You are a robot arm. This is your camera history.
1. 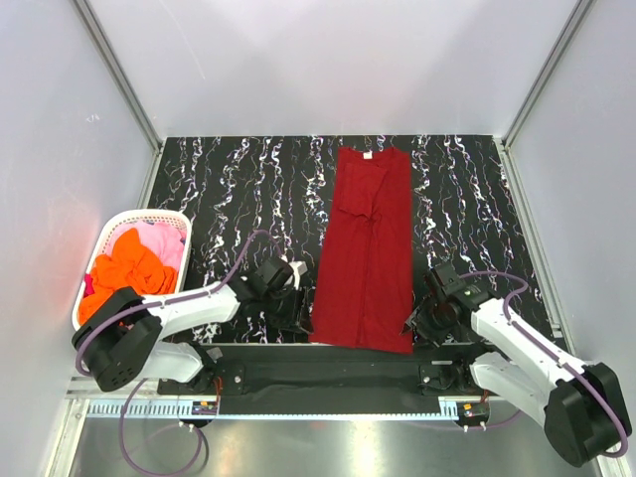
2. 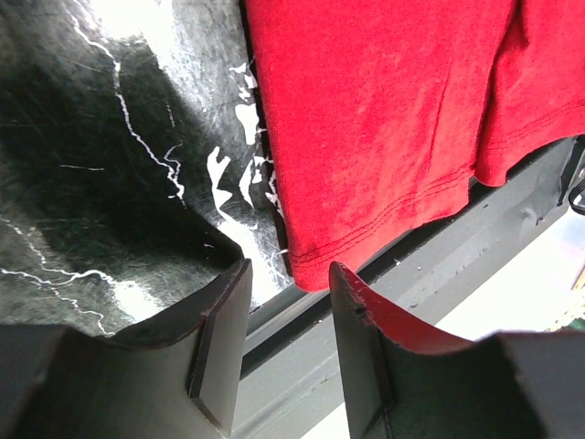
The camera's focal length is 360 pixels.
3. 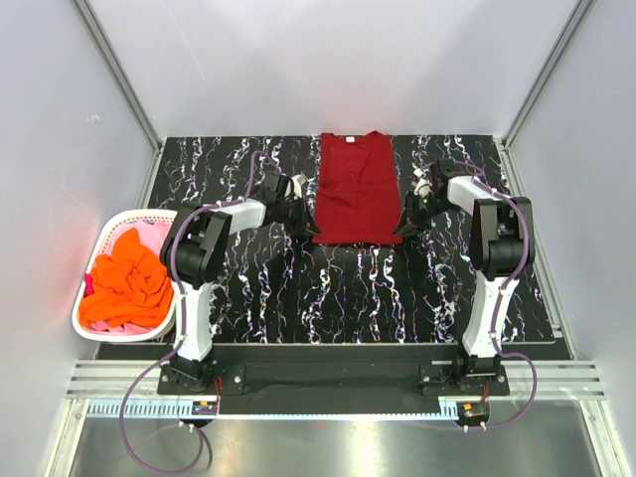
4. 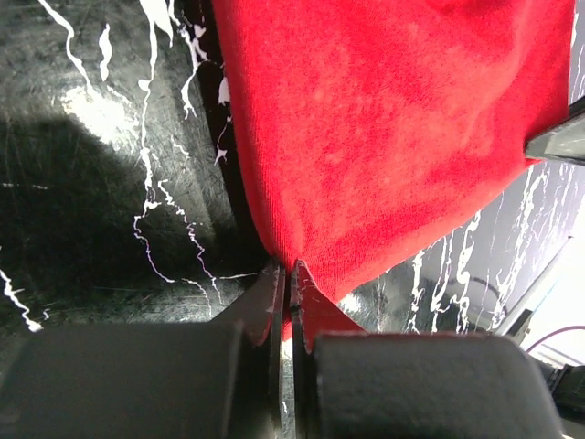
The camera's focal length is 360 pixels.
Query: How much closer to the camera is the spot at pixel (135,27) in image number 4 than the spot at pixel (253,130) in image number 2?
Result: 3.0 cm.
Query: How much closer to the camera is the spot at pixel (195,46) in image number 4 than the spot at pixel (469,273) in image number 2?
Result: 19.3 cm.
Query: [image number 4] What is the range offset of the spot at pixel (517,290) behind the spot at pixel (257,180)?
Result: Approximately 35.8 cm.
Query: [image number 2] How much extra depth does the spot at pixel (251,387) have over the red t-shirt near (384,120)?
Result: Approximately 5.7 cm.
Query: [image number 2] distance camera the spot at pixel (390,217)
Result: Approximately 17.8 cm.
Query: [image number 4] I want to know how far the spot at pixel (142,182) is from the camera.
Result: Approximately 10.5 cm.
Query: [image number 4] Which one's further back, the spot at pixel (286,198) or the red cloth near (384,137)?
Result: The red cloth near (384,137).
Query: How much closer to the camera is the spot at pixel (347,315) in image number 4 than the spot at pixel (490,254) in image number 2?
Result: 21.2 cm.
